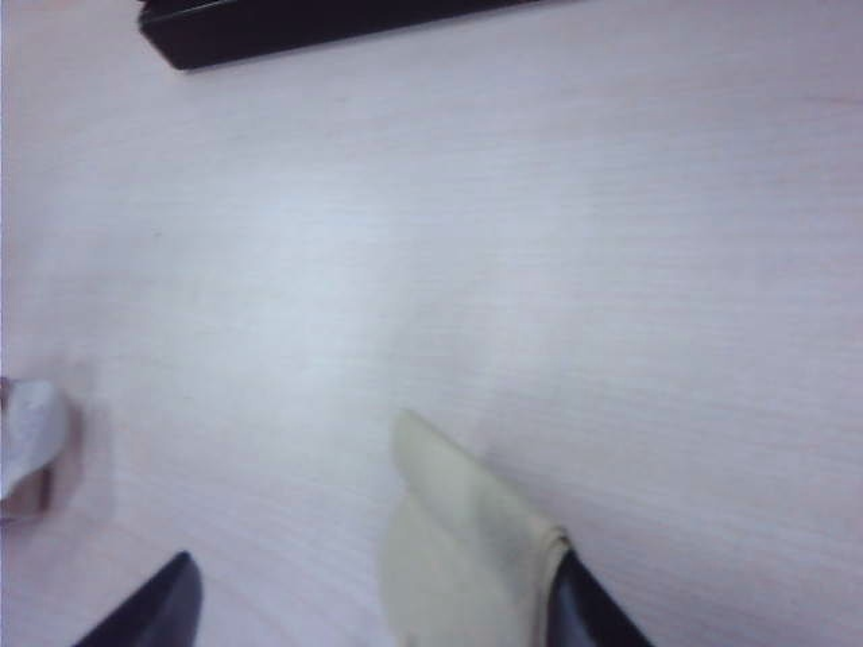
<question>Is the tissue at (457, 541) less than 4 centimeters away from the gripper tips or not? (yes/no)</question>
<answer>no</answer>
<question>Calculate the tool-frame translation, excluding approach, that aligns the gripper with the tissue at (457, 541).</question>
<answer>right 1.3 centimeters, down 4.8 centimeters</answer>
